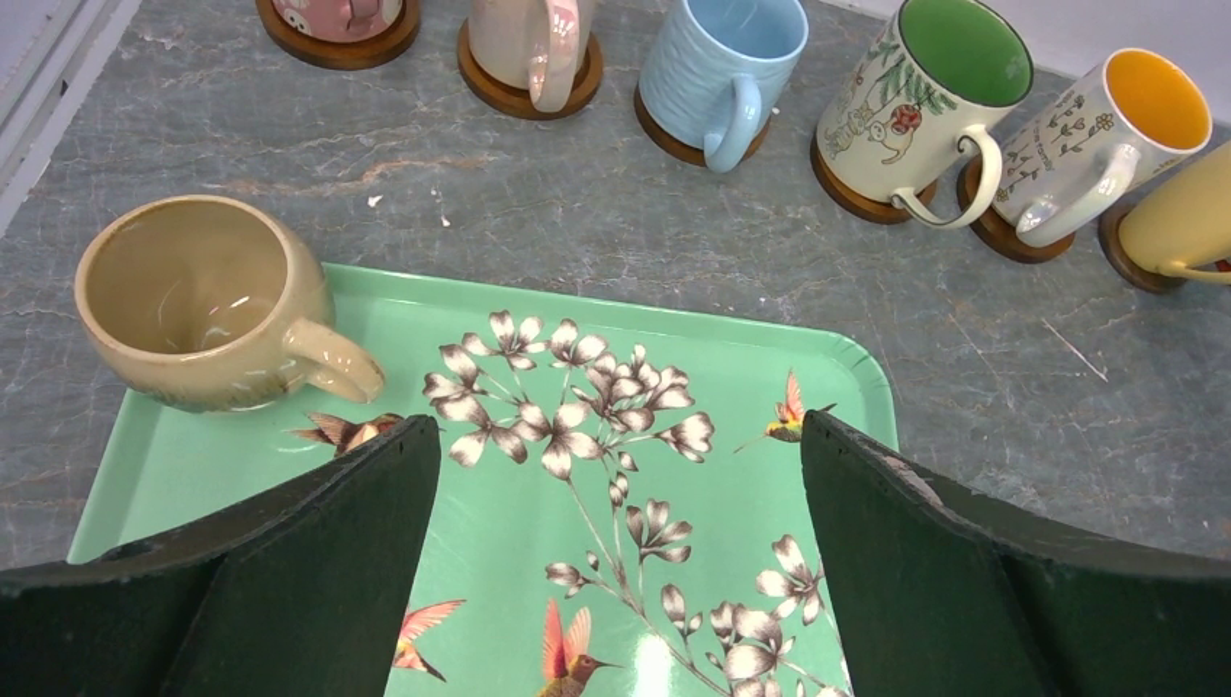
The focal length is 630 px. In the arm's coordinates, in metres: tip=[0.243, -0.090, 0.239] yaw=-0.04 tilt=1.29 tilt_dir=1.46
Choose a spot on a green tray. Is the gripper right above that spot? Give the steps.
Green tray: at (514, 540)
Going straight down, the gripper lands at: (530, 538)
Offset right in the image ~ -0.008 m
Offset up in the image ~ -0.001 m
Image right, in the arm's axes = (cos(yaw), sin(yaw)) = (cos(-0.04), sin(-0.04)) = (0.999, -0.040)
Image up, in the arm's axes = (-sin(yaw), cos(yaw)) = (0.040, 0.999)
Move = offset right * image right + offset up * image up = -0.008 * (0.999, -0.040) + (-0.001) * (0.040, 0.999) = (-0.008, -0.001) m
Goal = tip + move = (0.243, -0.090) + (-0.008, -0.001) = (0.235, -0.091) m
Distance to move = sqrt((-0.008)**2 + (-0.001)**2) = 0.008 m
Lined up (within 0.02 m)? 0.008 < 0.02, so yes
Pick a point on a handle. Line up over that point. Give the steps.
Handle: at (347, 373)
Going straight down, the gripper lands at: (530, 538)
Offset right in the image ~ -0.096 m
Offset up in the image ~ 0.067 m
Image right, in the arm's axes = (cos(yaw), sin(yaw)) = (cos(-0.04), sin(-0.04)) = (0.999, -0.040)
Image up, in the arm's axes = (-sin(yaw), cos(yaw)) = (0.040, 0.999)
Move = offset right * image right + offset up * image up = -0.096 * (0.999, -0.040) + 0.067 * (0.040, 0.999) = (-0.093, 0.071) m
Goal = tip + move = (0.243, -0.090) + (-0.093, 0.071) = (0.150, -0.019) m
Distance to move = sqrt((-0.093)**2 + 0.071**2) = 0.117 m
Lined up before moving (within 0.02 m)? 0.117 >= 0.02, so no
